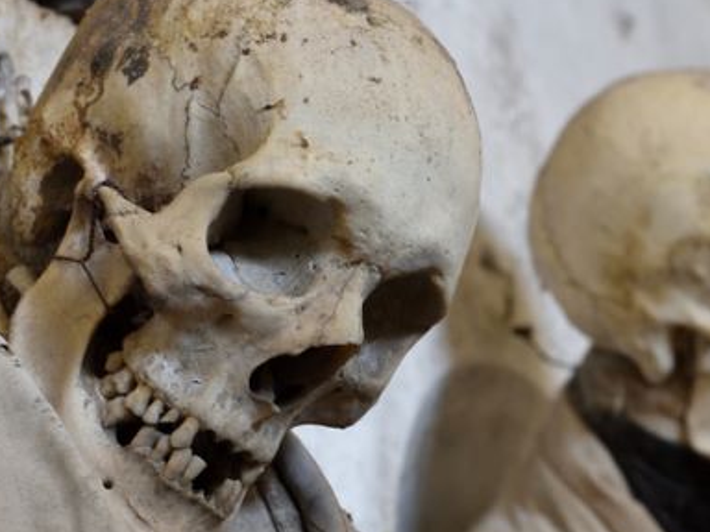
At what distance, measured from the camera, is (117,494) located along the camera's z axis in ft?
4.17

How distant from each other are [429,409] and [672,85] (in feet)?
1.25

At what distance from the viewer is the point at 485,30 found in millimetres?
2341

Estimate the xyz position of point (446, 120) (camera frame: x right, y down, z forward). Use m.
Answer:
(0.05, -0.09, 1.33)

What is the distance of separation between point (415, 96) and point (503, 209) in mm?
1000

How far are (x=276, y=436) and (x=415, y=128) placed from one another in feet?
0.64

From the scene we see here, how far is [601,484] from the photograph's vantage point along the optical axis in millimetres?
1931

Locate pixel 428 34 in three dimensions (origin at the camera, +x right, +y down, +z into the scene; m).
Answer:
(0.04, -0.14, 1.39)

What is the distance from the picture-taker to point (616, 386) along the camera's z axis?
2004 millimetres

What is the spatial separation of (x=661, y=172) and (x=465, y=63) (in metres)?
0.38

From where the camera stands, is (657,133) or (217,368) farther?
(657,133)

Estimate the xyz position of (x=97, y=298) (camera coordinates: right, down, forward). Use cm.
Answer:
(-15, 2, 129)

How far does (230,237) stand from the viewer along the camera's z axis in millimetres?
1318

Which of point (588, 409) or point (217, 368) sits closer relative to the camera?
point (217, 368)

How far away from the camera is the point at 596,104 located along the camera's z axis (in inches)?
80.5

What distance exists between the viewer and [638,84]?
2.03 m

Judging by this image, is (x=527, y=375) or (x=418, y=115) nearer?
(x=418, y=115)

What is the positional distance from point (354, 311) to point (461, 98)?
0.52 ft

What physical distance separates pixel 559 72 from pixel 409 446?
1.88 ft

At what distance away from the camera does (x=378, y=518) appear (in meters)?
2.00

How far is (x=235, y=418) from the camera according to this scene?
129cm
